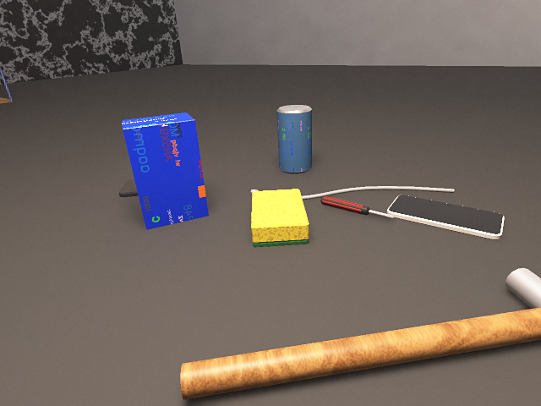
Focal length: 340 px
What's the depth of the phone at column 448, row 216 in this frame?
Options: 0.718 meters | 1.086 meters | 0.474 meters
0.474 meters
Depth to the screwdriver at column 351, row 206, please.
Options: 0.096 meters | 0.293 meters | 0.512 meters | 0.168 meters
0.512 meters
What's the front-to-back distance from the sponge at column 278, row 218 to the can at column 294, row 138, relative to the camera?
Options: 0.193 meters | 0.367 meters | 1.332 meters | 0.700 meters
0.193 meters
